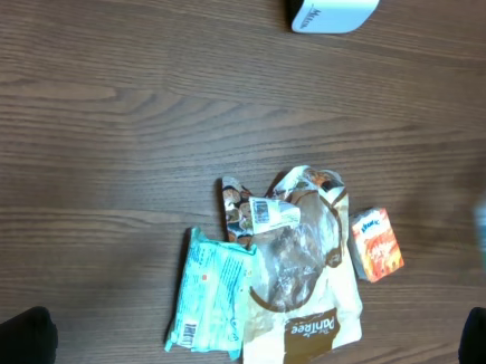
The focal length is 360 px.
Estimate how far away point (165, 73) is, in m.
0.38
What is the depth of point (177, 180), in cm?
37.8
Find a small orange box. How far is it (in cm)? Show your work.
Position in the image: (377, 257)
Edge pixels: (361, 215), (383, 276)
Size in the image = sqrt((383 - 361)**2 + (276 - 215)**2) = 65 px
Actual size ~ 7.6 cm
Distance = focal length * actual size / size in the image = 360 * 7.6 / 65 = 42.1 cm
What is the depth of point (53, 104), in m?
0.35
